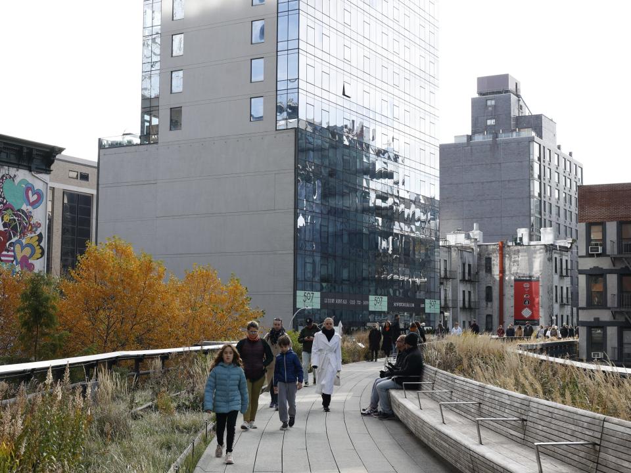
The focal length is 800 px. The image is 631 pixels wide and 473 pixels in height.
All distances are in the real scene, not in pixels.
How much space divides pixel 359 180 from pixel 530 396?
57.7m

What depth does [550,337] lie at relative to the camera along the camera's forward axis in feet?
169

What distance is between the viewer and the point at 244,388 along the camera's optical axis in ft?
38.1

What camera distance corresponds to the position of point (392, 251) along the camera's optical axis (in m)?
73.0

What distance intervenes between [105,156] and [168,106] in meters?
7.63

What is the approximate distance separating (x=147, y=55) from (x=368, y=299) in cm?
2786

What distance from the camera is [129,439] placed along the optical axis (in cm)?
1193

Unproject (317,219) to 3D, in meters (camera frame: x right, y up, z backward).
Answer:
(0.13, 1.30, -61.72)

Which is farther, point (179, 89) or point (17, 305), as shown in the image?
point (179, 89)

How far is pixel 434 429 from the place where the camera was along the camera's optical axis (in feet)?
36.8

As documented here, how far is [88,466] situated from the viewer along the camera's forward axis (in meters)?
10.1

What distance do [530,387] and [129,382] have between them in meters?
8.85

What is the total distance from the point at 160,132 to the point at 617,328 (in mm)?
39636

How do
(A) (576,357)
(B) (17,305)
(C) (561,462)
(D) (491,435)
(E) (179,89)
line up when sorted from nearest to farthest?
1. (C) (561,462)
2. (D) (491,435)
3. (B) (17,305)
4. (A) (576,357)
5. (E) (179,89)

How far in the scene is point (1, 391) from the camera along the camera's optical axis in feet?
33.6

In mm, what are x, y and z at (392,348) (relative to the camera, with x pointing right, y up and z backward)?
(3469, -5077, -36156)

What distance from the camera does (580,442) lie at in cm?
778

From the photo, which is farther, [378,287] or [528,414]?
[378,287]

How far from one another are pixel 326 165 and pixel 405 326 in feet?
58.5

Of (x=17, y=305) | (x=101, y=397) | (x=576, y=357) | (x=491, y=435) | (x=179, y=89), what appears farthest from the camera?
(x=179, y=89)

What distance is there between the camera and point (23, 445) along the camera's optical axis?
7.95 metres

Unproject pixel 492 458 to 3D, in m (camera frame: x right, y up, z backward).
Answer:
(1.94, -2.43, -8.73)

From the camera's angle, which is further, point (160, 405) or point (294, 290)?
point (294, 290)
